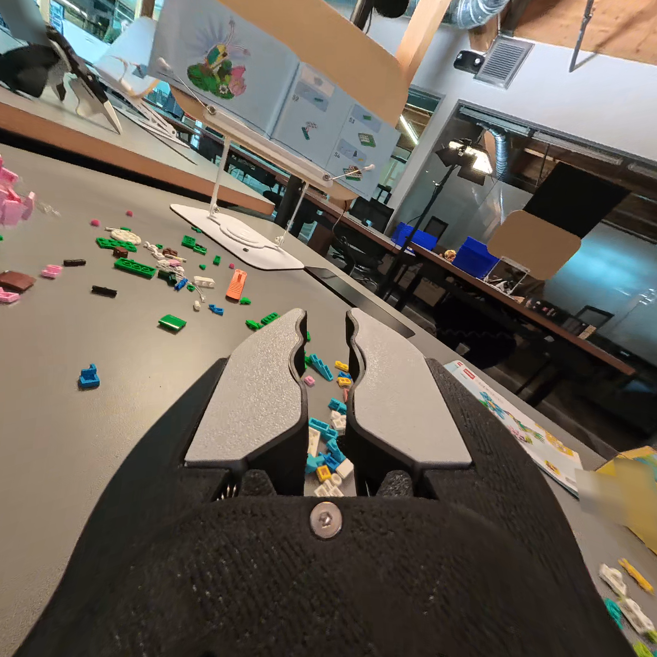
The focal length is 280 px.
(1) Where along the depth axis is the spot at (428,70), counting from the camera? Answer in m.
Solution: 3.40 m.
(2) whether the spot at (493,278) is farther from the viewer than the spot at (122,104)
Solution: yep
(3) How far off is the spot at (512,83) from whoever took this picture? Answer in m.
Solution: Approximately 3.00 m.
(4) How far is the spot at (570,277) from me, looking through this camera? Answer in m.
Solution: I'd say 3.00 m.
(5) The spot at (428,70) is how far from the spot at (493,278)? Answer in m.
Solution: I get 3.38 m.
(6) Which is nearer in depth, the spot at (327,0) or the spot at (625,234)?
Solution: It's the spot at (625,234).
